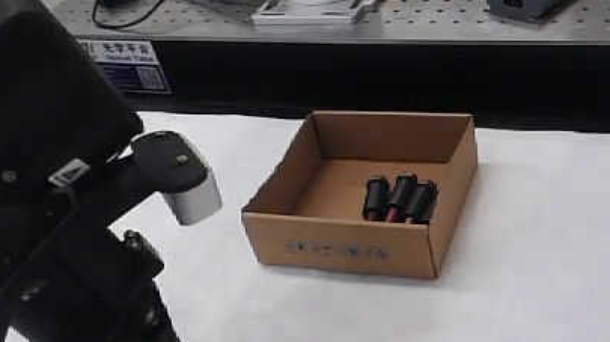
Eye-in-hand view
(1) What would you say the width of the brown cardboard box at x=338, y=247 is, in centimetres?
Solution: 16.0 centimetres
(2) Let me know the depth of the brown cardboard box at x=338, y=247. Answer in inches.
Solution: 21.2 inches
